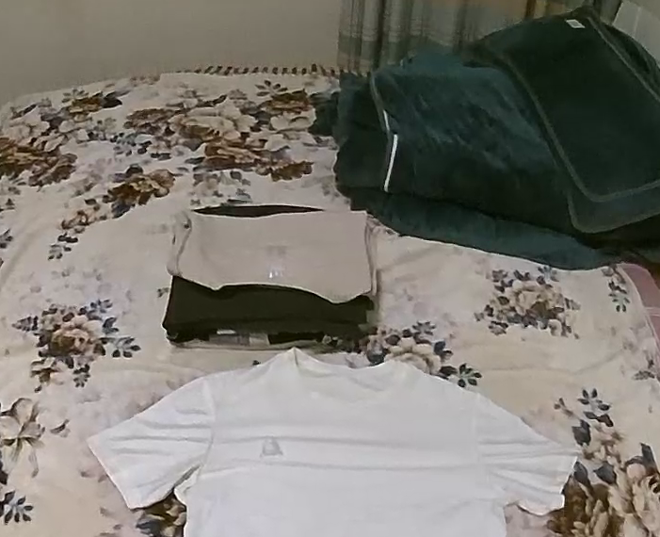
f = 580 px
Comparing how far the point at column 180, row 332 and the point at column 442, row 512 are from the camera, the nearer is the point at column 442, row 512.
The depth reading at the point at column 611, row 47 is 53.8 in.
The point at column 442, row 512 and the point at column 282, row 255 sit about 17.9 in from each other.
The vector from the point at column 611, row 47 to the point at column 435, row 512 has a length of 51.7 in.
